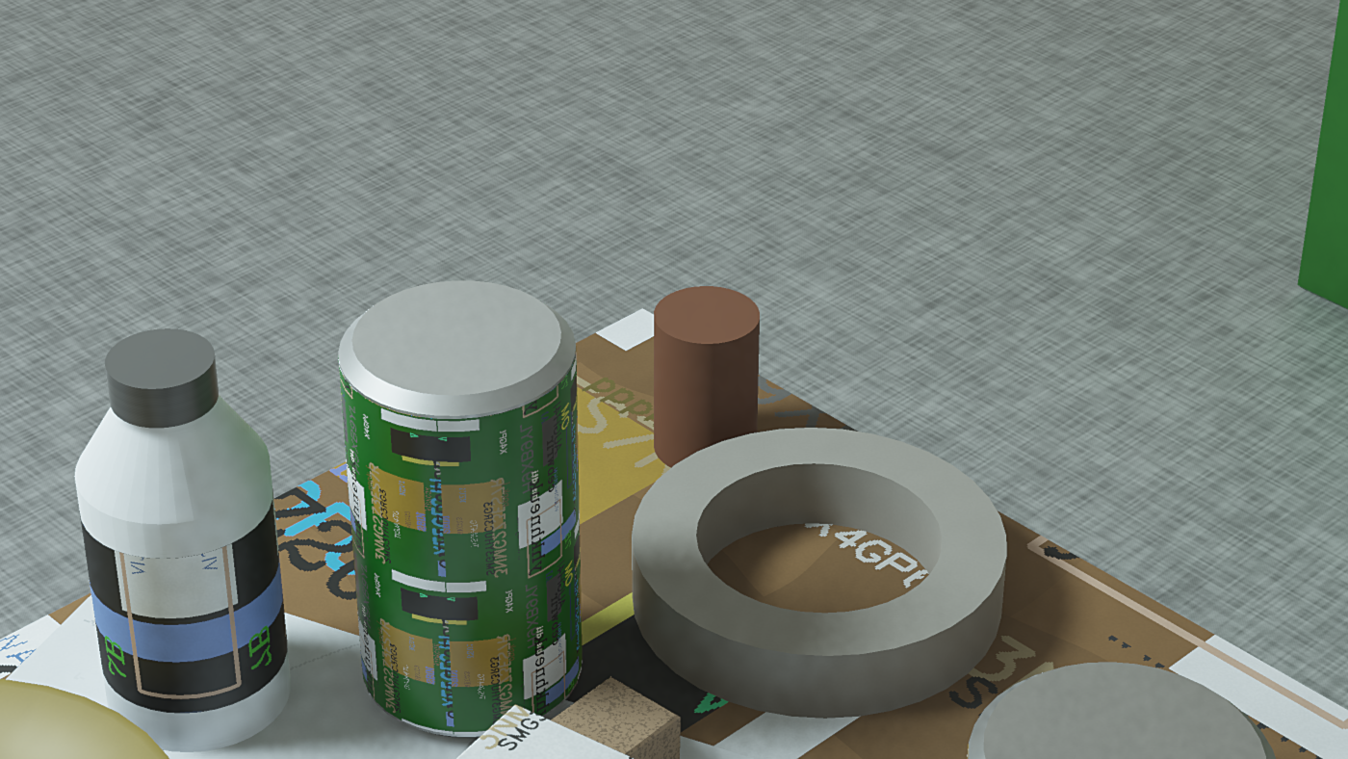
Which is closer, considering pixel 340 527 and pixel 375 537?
pixel 375 537

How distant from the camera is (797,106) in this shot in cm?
267.2

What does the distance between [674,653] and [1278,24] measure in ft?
6.866

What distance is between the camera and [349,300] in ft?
7.842

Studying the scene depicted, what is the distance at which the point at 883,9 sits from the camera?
2.840 metres

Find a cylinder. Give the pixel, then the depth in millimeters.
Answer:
[704,370], 921 millimeters

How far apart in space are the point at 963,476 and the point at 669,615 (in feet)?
0.375

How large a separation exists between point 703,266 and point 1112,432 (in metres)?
0.404

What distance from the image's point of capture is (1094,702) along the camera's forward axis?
0.793 m

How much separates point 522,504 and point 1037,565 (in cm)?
19.9

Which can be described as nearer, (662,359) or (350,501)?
(350,501)

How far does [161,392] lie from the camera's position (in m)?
0.771

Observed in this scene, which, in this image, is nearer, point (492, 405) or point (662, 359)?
point (492, 405)

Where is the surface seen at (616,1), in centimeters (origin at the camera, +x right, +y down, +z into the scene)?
(-5.8, -38.0, 285.2)

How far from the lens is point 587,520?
0.924m

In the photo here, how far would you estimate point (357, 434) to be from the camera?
2.571 ft

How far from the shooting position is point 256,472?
2.612ft

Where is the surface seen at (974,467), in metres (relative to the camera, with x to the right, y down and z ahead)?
(0.233, 0.068, 2.195)
